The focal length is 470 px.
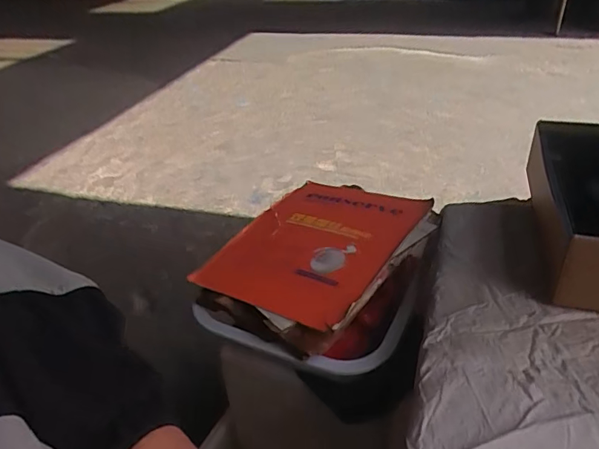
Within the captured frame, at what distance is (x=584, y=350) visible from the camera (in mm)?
461

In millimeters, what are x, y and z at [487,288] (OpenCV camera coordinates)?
(214, 72, 538)

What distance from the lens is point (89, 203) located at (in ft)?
6.050

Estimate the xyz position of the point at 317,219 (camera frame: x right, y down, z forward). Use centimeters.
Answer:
(2.9, -0.7, 74.0)

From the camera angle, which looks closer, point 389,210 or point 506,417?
point 506,417

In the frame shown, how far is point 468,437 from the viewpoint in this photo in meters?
0.397

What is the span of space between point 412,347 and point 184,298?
3.382 feet

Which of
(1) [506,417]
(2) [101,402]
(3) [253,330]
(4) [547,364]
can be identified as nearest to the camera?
(2) [101,402]

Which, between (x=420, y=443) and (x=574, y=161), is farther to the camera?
(x=574, y=161)

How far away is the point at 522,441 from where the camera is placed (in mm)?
388

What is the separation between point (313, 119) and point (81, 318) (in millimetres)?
2259

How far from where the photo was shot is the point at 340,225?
2.313 ft

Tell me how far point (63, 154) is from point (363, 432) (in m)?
1.913

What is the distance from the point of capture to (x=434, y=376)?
18.10 inches

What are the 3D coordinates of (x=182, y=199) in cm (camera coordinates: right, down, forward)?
(-43.9, -9.2, 177.7)

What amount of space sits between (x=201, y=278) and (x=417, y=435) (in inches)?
13.65

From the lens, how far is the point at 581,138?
0.716 meters

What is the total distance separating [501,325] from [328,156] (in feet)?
5.657

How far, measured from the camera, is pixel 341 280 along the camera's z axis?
0.609m

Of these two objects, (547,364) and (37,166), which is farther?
(37,166)

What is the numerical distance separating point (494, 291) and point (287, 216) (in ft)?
1.127

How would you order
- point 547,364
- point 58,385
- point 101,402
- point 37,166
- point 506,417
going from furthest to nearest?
point 37,166 → point 547,364 → point 506,417 → point 101,402 → point 58,385

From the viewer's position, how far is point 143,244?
1712mm
